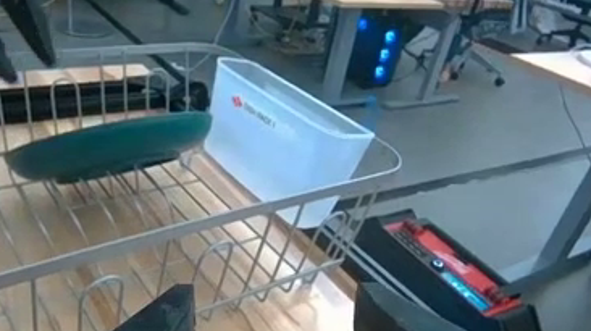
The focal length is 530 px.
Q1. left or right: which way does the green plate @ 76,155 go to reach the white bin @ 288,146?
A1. Right.

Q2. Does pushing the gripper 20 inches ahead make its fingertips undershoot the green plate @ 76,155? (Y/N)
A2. N.

